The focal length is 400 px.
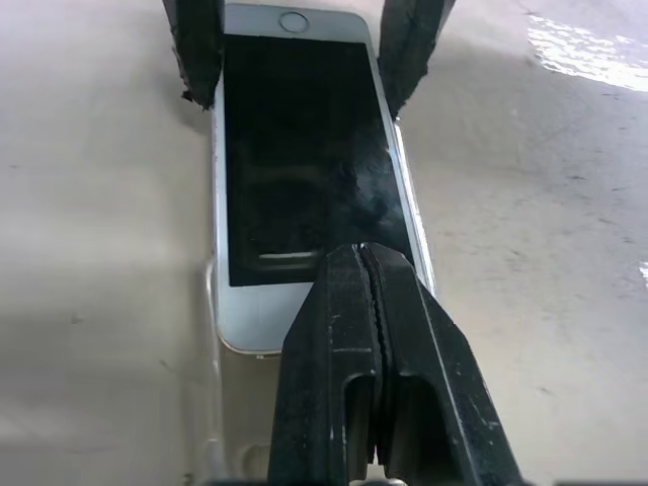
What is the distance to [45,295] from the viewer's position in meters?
0.10

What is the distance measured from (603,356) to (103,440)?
13.4cm

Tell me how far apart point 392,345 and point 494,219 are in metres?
0.09

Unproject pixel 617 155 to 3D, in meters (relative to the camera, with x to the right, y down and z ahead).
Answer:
(0.117, -0.036, 0.157)

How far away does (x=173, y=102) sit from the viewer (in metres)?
0.13

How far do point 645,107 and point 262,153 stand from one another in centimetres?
17.5

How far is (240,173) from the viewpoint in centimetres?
10.7

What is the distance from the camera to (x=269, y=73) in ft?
0.40

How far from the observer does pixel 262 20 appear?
12.9 cm

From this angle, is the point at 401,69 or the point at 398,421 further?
the point at 401,69

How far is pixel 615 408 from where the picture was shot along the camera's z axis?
109mm

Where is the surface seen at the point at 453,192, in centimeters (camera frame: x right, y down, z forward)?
(4.3, -1.7, 13.4)

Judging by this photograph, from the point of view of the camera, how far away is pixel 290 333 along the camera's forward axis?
0.223 feet

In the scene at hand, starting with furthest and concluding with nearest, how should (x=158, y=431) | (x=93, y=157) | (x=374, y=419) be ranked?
1. (x=93, y=157)
2. (x=158, y=431)
3. (x=374, y=419)

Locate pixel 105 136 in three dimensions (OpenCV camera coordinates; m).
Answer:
(-0.066, -0.033, 0.119)

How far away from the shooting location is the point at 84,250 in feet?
0.34

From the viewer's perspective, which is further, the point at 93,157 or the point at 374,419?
the point at 93,157

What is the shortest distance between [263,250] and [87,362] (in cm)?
4.9

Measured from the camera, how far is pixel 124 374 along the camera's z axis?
0.306 ft

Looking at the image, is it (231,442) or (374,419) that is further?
(231,442)

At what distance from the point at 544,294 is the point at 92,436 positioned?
0.416 feet

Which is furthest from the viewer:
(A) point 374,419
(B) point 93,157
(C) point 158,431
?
(B) point 93,157
